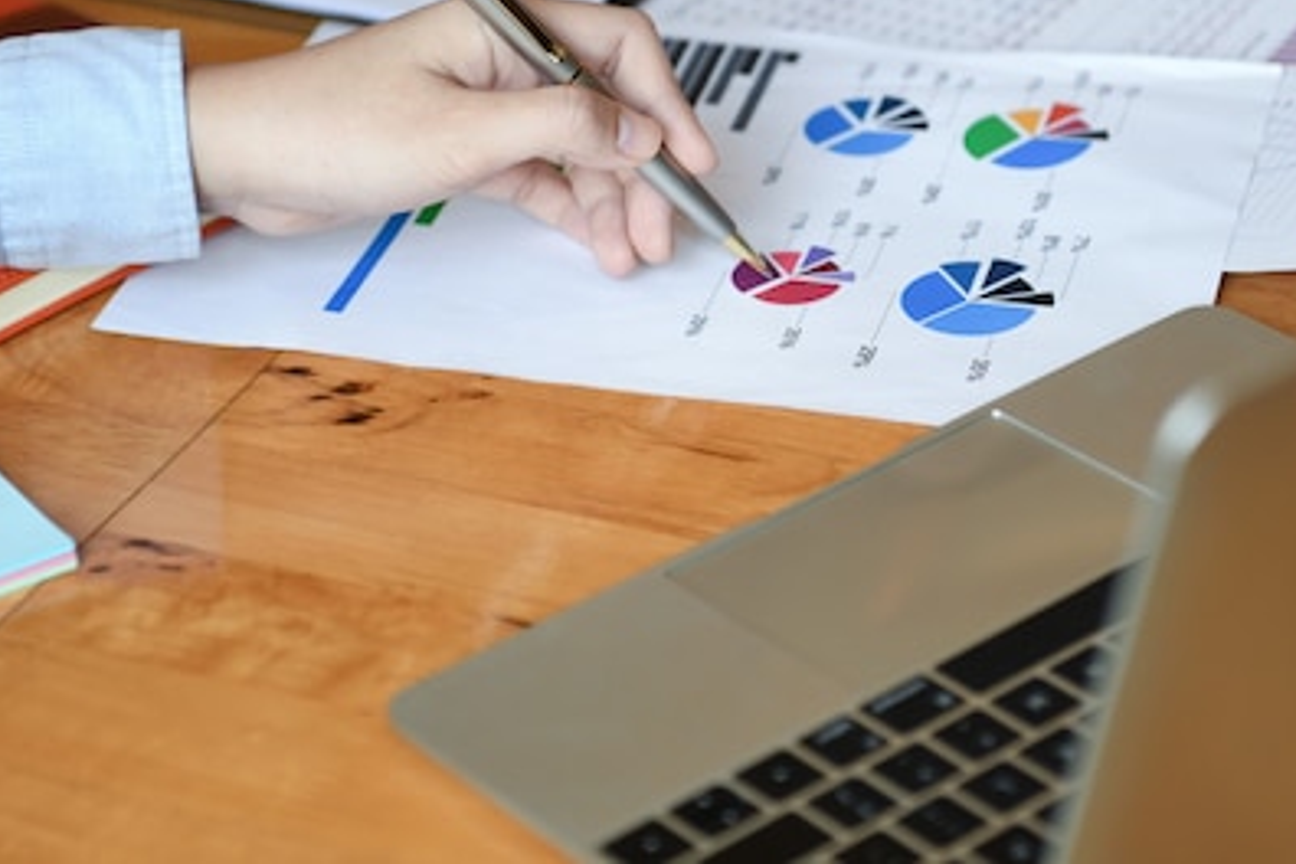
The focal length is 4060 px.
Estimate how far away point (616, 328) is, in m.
1.021
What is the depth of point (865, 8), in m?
1.168
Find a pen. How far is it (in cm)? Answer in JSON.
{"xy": [574, 73], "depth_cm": 102.4}
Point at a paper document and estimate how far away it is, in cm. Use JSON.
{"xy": [852, 234], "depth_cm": 105.3}
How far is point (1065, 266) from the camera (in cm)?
103.4
